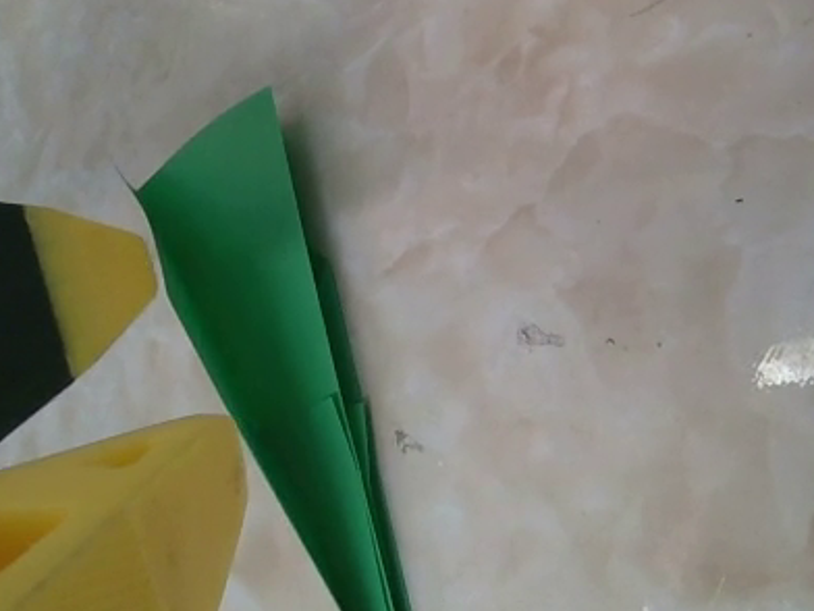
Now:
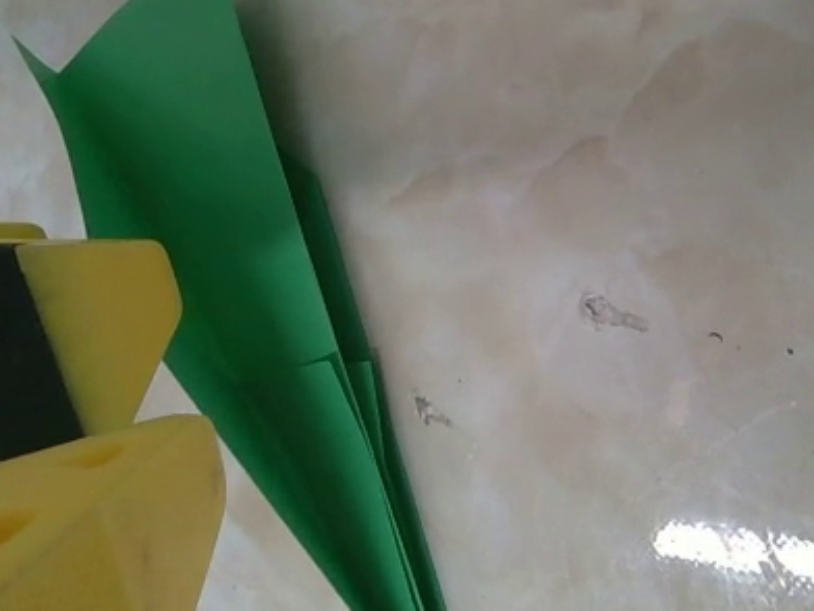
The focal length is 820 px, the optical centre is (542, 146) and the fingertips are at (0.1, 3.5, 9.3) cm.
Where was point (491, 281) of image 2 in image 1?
[455, 325]
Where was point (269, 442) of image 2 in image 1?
[277, 476]
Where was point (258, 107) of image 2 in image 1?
[290, 201]
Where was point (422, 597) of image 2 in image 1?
[393, 601]
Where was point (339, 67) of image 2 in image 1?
[352, 174]
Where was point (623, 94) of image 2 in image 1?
[547, 172]
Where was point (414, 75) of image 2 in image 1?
[405, 175]
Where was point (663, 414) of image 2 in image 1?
[577, 409]
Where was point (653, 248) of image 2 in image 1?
[567, 282]
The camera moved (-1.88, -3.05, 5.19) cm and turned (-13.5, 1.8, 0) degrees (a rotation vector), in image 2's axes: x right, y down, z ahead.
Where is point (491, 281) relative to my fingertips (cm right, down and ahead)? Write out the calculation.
Match in image 1: (455, 325)
Lens distortion: small
Without the rotation = (455, 325) rotated by (13.5, -1.8, 0) degrees = (431, 129)
Parallax in y = 129 - 281 = -152 px
Pixels from centre = 129 - 146 = -17 px
Depth = (focal length * move down - pixels from centre * move ahead) / parallax = (820 * (-3.05) - (-17) * 5.19) / (-152) = (-2501 - (-88.23)) / (-152) = -2412.77 / (-152) = 15.9 cm
Right of the camera = (x - centre x) * depth / focal length = (491 - 542) * 15.9 / 820 = -1.0 cm
Down from the camera = (y - centre y) * depth / focal length = (281 - 146) * 15.9 / 820 = 2.6 cm
From the fingertips = (right, down, depth) - fingertips = (-1.0, 2.6, 15.9) - (0.1, 3.5, 9.3) = (-1.1, -0.9, 6.6) cm
Is that point where the fingertips would close? no
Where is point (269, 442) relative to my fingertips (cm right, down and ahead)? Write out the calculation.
Match in image 1: (277, 476)
Lens distortion: small
Without the rotation = (277, 476) rotated by (13.5, -1.8, 0) degrees = (266, 270)
Parallax in y = 270 - 442 = -172 px
Pixels from centre = 270 - 146 = 124 px
Depth = (focal length * move down - pixels from centre * move ahead) / parallax = (820 * (-3.05) - 124 * 5.19) / (-172) = (-2501 - 643.56) / (-172) = -3144.56 / (-172) = 18.3 cm
Right of the camera = (x - centre x) * depth / focal length = (269 - 542) * 18.3 / 820 = -6.1 cm
Down from the camera = (y - centre y) * depth / focal length = (442 - 146) * 18.3 / 820 = 6.6 cm
From the fingertips = (right, down, depth) - fingertips = (-6.1, 6.6, 18.3) - (0.1, 3.5, 9.3) = (-6.2, 3.1, 9.0) cm
Is that point where the fingertips would close? no
